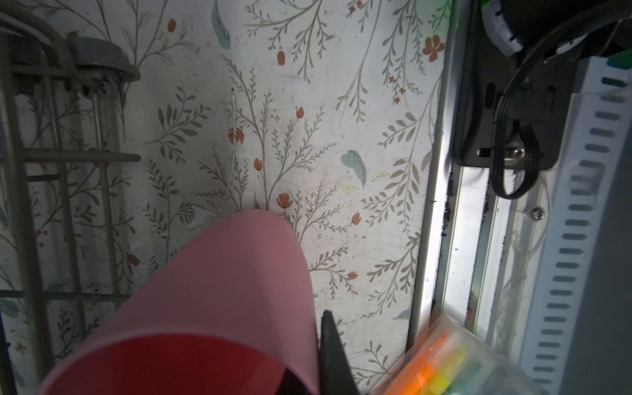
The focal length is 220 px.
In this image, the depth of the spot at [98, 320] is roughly 7.4 in.
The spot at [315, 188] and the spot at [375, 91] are 3.1 in apart.
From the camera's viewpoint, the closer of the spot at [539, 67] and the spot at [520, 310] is the spot at [539, 67].
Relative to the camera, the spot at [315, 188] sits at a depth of 6.7 in.
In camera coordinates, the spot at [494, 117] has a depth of 5.8 in.
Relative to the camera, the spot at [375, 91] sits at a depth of 6.2 in.
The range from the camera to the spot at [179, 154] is 6.6 in.
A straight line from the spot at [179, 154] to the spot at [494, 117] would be 8.8 in long.
